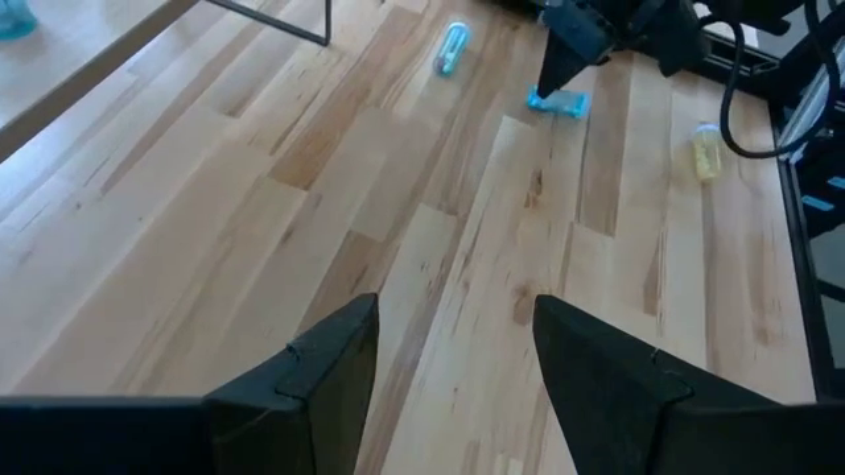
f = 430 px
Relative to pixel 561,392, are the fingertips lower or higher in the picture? higher
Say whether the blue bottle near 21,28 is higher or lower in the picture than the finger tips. higher
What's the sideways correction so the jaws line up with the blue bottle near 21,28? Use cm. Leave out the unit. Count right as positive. -19.6
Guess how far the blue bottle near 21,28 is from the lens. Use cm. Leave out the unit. 19.5
